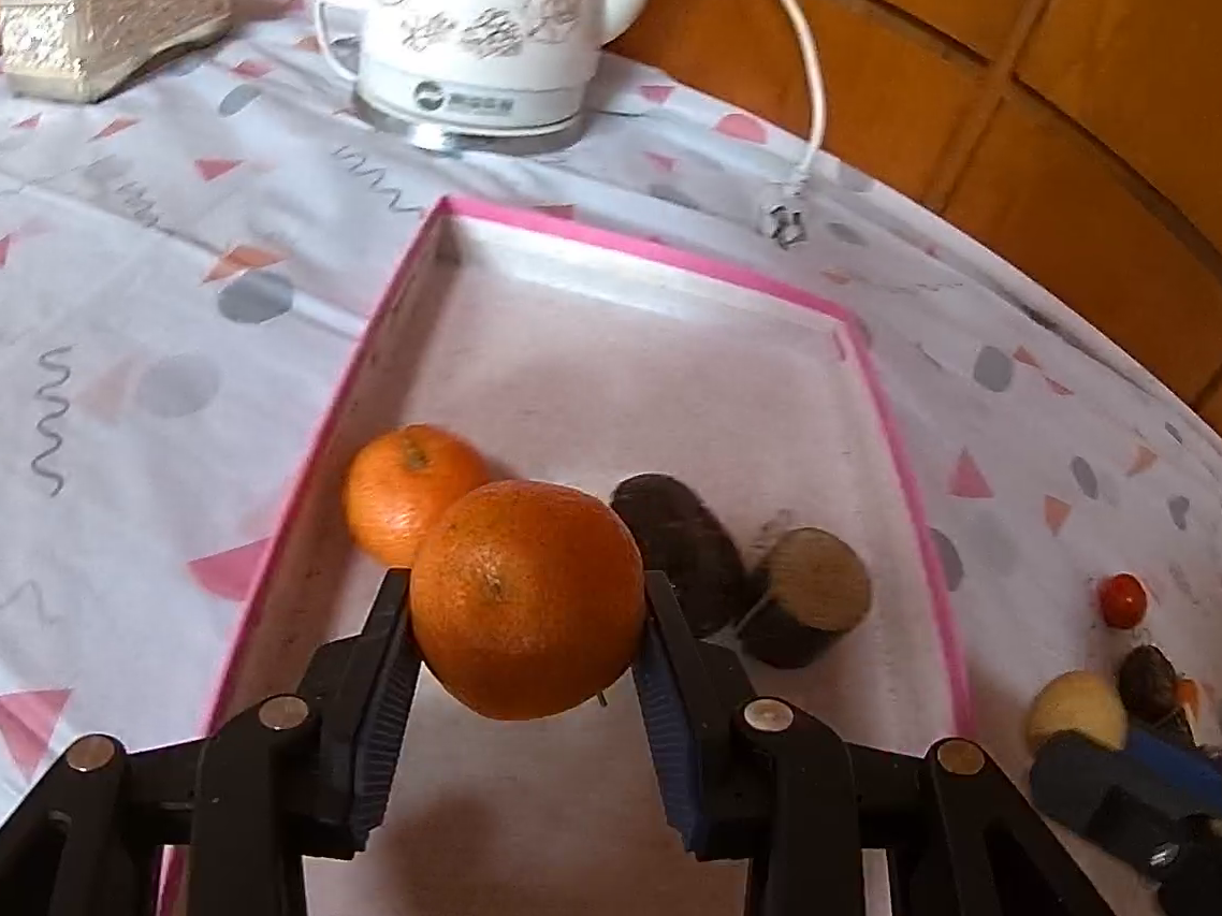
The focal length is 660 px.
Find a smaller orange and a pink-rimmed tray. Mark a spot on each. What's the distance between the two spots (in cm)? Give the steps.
Smaller orange: pixel (412, 489), depth ≈ 15.3 cm
Pink-rimmed tray: pixel (643, 250), depth ≈ 26.7 cm
Difference in the image plane ≈ 11.4 cm
Depth difference = 26.7 - 15.3 = 11.4 cm
Straight-line distance = sqrt(difference in the image plane^2 + depth difference^2) = sqrt(11.4^2 + 11.4^2) = 16.1 cm
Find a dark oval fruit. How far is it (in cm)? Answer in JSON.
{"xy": [681, 535], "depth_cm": 16.2}
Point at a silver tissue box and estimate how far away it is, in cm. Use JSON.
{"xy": [112, 14], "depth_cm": 32.0}
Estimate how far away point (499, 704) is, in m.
0.10
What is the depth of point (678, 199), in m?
0.37
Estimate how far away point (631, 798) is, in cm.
14.1
